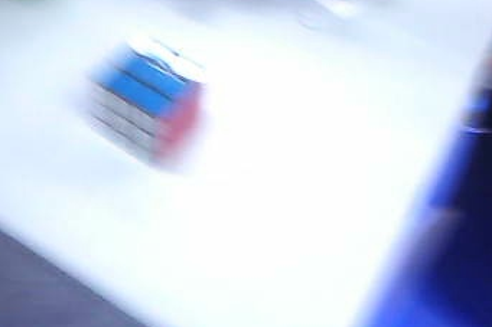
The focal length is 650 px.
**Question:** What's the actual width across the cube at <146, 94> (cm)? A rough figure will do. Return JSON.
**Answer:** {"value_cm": 8}

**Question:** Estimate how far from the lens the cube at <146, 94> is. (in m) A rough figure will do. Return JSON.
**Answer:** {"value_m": 0.43}

